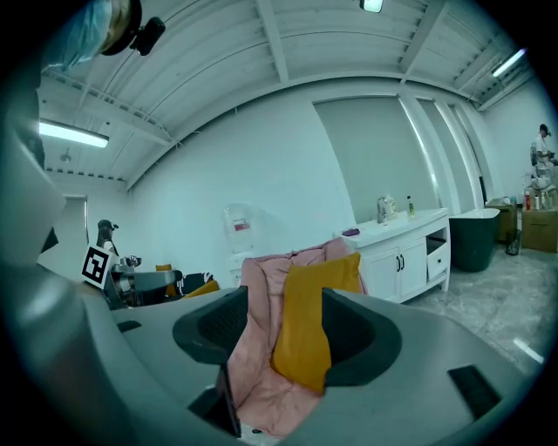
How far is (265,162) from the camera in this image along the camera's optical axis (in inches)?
56.71

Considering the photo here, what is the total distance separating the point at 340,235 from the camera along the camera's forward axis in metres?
1.16

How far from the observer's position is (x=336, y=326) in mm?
69

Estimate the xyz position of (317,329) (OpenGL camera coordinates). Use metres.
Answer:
(0.135, -0.385, -0.390)

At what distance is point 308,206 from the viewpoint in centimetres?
136.0

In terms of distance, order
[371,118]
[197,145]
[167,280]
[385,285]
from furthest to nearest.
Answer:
[197,145]
[371,118]
[385,285]
[167,280]

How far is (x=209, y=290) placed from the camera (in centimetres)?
148.4

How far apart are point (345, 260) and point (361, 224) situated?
3.201ft

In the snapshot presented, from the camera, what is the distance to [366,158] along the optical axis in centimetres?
133.7

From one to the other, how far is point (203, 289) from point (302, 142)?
2.15m

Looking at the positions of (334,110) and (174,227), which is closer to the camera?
(334,110)

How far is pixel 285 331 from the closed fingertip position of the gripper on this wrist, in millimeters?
556

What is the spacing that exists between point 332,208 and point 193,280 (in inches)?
81.90

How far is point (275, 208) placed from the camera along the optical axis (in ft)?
4.68

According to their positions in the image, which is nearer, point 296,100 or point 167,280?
point 167,280

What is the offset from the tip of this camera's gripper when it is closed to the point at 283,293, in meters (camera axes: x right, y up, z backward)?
(0.026, -0.338, -0.577)

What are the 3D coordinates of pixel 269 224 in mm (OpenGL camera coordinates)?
(-117, -13, -1440)

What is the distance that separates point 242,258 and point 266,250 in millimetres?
302

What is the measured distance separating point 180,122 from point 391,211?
9.953 feet

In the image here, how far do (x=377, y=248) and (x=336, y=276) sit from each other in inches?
22.32

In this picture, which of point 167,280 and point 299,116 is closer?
point 167,280

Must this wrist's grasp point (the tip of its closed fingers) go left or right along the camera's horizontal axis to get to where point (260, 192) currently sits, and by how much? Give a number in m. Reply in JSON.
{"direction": "left", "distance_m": 0.221}

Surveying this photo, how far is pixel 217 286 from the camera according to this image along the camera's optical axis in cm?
160.6

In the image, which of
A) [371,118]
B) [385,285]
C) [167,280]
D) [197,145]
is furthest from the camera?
[197,145]

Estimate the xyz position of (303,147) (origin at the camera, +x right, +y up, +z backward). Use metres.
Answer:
(0.264, 0.854, -1.358)

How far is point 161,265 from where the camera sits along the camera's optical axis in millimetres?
1826

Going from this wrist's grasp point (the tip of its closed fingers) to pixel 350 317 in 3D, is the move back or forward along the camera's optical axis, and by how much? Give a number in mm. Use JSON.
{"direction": "back", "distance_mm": 50}
